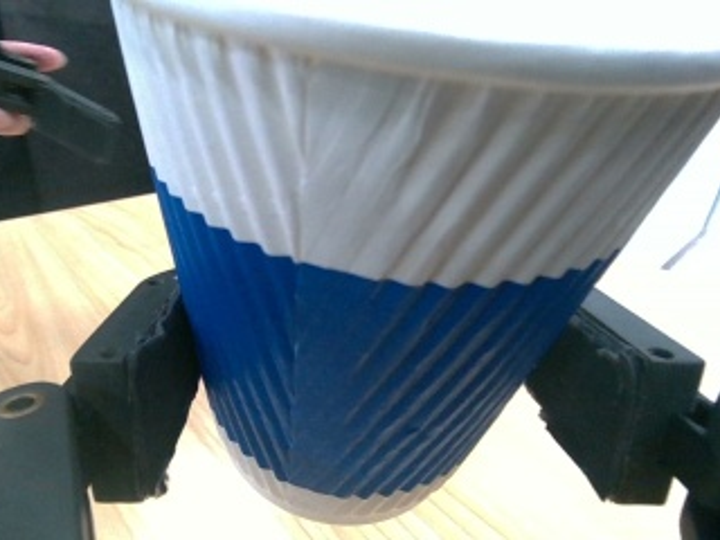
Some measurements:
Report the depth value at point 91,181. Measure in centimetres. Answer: 116.5 centimetres
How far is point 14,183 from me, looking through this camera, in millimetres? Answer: 1043 millimetres
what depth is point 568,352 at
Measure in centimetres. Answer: 8.1 centimetres
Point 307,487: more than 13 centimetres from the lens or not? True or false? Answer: False
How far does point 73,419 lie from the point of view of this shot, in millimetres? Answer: 58 millimetres
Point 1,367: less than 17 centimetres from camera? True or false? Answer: False
